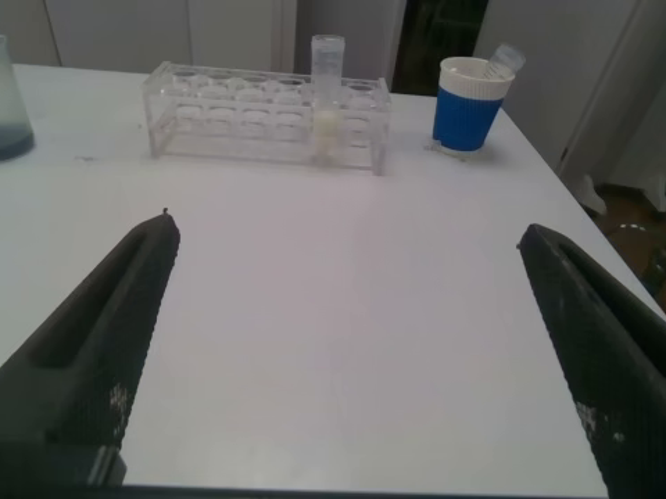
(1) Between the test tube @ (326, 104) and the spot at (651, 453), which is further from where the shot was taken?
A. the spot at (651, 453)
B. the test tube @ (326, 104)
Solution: B
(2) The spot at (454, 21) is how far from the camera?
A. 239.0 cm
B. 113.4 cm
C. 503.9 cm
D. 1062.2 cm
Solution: A
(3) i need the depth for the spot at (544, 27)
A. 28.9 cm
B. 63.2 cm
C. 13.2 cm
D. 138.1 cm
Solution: D
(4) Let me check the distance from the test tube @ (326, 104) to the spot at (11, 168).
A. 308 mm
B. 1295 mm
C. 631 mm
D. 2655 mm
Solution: A
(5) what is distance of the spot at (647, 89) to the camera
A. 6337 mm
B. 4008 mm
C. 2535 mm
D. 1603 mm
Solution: D
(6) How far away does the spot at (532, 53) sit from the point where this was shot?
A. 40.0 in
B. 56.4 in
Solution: B
